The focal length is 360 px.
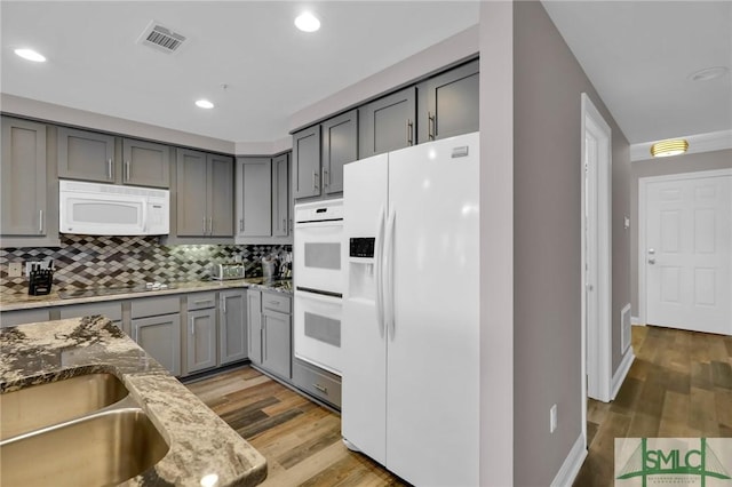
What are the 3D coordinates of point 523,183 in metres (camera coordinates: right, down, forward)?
(0.66, -0.25, 1.51)

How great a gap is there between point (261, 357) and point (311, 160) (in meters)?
2.00

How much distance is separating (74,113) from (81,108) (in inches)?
3.0

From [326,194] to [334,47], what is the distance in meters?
1.05

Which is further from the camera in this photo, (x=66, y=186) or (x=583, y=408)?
(x=66, y=186)

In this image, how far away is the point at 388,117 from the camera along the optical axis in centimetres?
233

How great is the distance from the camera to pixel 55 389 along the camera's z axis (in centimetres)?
114

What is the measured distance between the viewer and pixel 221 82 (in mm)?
2514

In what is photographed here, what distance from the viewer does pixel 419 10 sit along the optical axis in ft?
5.67

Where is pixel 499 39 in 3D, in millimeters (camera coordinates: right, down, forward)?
(545, -835, 1463)

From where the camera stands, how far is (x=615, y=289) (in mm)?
3158

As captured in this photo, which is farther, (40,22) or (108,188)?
(108,188)

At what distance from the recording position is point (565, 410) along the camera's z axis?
6.50 ft

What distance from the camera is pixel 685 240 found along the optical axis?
186 inches

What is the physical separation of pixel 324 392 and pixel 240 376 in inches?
47.6

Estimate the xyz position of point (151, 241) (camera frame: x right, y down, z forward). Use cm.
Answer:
(-220, -2, 367)

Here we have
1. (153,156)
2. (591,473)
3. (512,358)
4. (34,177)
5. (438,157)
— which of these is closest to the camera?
(512,358)

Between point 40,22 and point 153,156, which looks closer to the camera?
point 40,22

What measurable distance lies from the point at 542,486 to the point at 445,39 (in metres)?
2.32

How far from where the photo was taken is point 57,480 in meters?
0.90

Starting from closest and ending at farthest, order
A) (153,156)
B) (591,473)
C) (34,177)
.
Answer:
(591,473) → (34,177) → (153,156)

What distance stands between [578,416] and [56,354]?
2.62 m

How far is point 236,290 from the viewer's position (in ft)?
12.0
